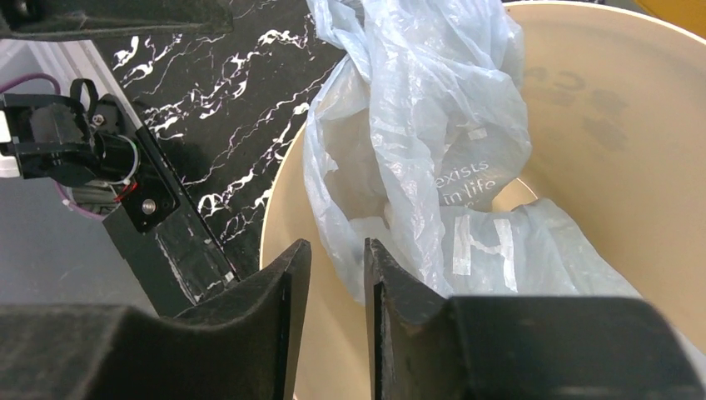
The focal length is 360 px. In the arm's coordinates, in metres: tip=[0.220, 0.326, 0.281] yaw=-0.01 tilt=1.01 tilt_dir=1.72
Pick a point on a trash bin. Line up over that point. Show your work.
Trash bin: pixel (614, 91)
Going straight down, the gripper lands at: (338, 246)
Offset right in the picture: about 0.139 m
Offset up in the picture: about 0.083 m
Picture right, in the arm's axes = (cos(yaw), sin(yaw)) = (cos(-0.01), sin(-0.01)) = (1.000, -0.010)
Picture up, in the arm's axes = (-sin(yaw), cos(yaw)) = (0.010, 1.000)
Move = offset right * picture right + offset up * picture up = 0.139 * (1.000, -0.010) + 0.083 * (0.010, 1.000) = (0.140, 0.082) m
Goal = tip + move = (0.220, 0.326) + (0.140, 0.082) = (0.360, 0.408) m
Length of the move = sqrt(0.140^2 + 0.082^2) = 0.162 m
Lined up before moving (within 0.02 m)? 0.162 >= 0.02, so no
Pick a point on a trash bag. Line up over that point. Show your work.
Trash bag: pixel (418, 146)
Going straight down, the gripper lands at: (338, 246)
Offset right in the picture: about 0.035 m
Offset up in the picture: about 0.043 m
Picture right, in the arm's axes = (cos(yaw), sin(yaw)) = (cos(-0.01), sin(-0.01)) = (1.000, -0.010)
Picture up, in the arm's axes = (-sin(yaw), cos(yaw)) = (0.010, 1.000)
Move = offset right * picture right + offset up * picture up = 0.035 * (1.000, -0.010) + 0.043 * (0.010, 1.000) = (0.035, 0.043) m
Goal = tip + move = (0.220, 0.326) + (0.035, 0.043) = (0.255, 0.369) m
Length of the move = sqrt(0.035^2 + 0.043^2) = 0.055 m
Lined up before moving (within 0.02 m)? 0.055 >= 0.02, so no
